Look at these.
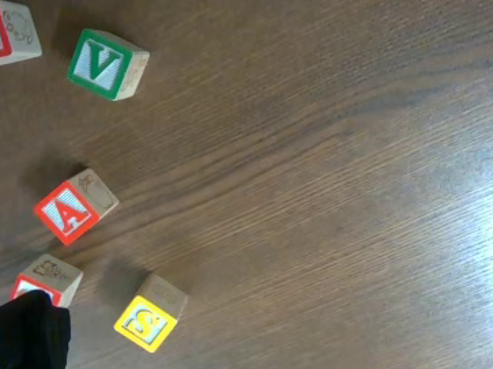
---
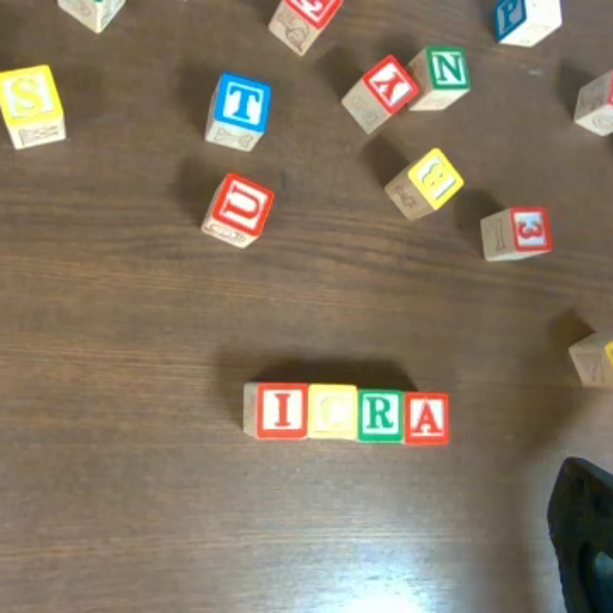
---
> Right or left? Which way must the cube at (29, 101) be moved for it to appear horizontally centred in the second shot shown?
Right.
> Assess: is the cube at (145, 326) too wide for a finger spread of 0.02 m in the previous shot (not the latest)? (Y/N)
Y.
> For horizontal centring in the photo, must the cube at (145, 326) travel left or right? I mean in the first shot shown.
Right.
